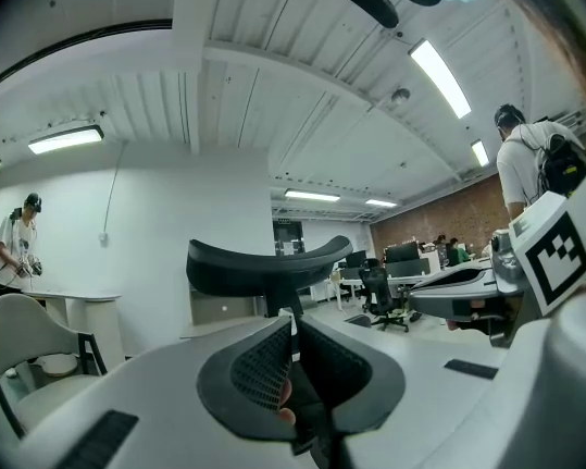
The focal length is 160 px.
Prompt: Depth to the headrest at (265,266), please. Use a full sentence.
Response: The headrest at (265,266) sits 0.22 meters from the camera.

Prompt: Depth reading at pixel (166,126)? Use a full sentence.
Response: In this image, the depth of pixel (166,126) is roughly 1.48 meters.

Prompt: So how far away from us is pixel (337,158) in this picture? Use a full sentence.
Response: From the viewpoint of this photo, pixel (337,158) is 2.68 meters away.

